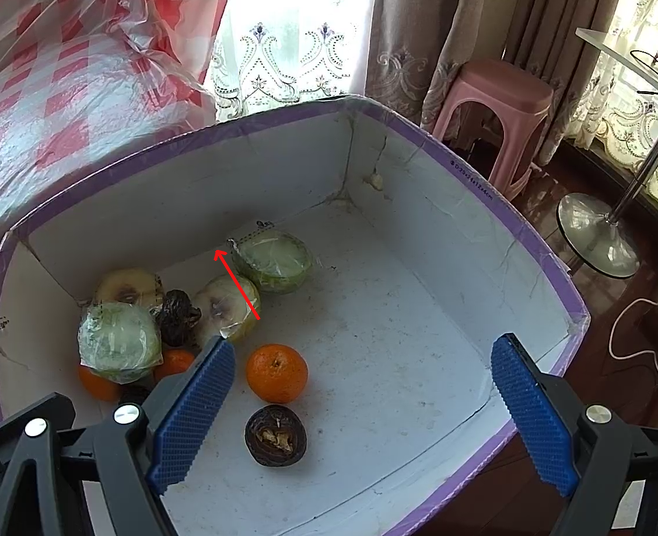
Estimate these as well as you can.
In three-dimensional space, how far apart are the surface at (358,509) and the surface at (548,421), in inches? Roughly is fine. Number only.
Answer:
7
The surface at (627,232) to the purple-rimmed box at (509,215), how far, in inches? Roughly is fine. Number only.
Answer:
59
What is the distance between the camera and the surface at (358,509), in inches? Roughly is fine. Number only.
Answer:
7
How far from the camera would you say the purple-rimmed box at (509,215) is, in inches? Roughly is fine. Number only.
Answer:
8
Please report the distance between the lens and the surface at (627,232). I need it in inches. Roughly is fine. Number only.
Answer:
45
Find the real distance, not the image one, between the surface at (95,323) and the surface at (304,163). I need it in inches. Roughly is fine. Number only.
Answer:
8
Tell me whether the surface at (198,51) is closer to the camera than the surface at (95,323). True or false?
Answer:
false
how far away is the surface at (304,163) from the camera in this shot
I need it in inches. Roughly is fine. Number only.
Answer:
12
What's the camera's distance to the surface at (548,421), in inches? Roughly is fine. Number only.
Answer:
3
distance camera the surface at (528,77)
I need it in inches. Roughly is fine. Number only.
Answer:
35
